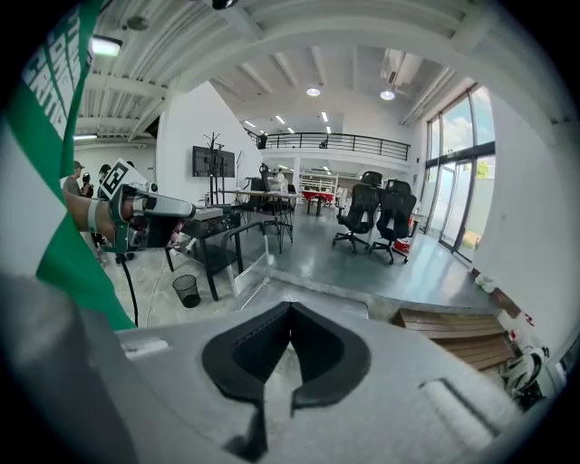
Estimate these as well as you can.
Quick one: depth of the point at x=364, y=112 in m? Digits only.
4.5
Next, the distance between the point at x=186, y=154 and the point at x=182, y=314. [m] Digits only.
2.9
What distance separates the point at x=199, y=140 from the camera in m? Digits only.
2.4
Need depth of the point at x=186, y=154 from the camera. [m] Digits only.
2.2
